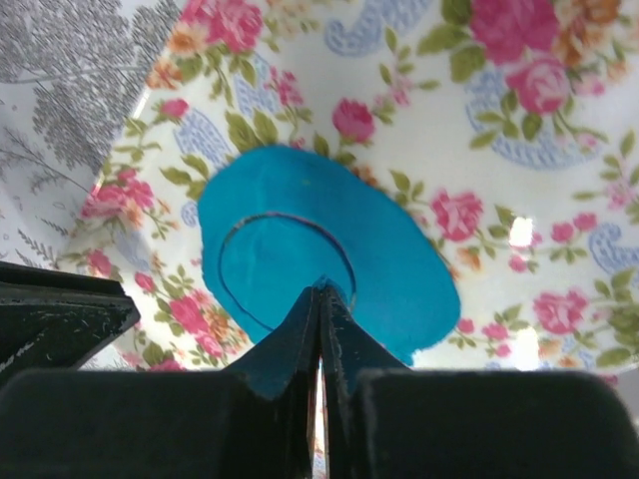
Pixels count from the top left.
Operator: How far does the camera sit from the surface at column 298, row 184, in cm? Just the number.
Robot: 17
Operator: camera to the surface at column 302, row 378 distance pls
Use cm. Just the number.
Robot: 7
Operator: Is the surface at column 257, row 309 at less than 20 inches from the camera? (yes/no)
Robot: yes
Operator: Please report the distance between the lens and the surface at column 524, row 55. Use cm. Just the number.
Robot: 13
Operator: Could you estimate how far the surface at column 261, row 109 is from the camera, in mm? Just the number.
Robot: 165
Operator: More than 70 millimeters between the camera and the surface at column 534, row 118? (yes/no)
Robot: yes
